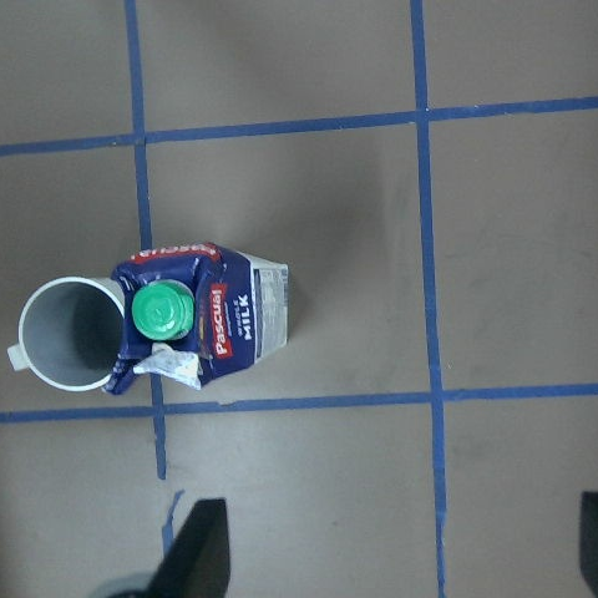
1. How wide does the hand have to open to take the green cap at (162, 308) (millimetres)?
31
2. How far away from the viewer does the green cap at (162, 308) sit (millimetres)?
306
